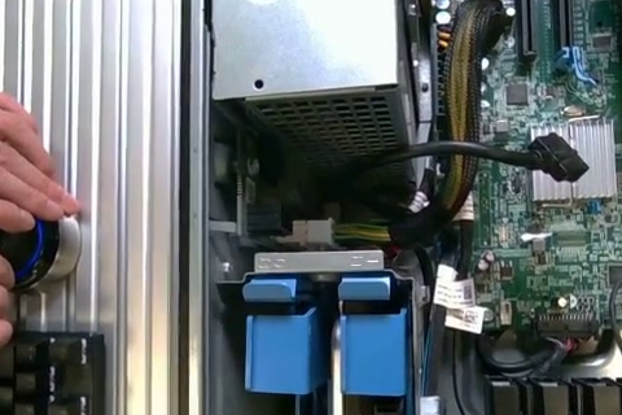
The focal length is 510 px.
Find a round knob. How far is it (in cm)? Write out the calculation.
Location: (44, 253)
Opposite edges: (12, 233), (19, 290)
Apparent span = √((19 − 12)² + (290 − 233)²) = 57 px
Real span ≈ 4.0 cm
Distance = focal length × real span ÷ apparent span = 510 × 4.0 ÷ 57 = 35.8 cm
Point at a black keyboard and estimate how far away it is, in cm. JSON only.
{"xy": [18, 411], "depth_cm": 32.8}
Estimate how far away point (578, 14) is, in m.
0.29
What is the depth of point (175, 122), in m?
0.37
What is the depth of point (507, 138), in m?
0.30
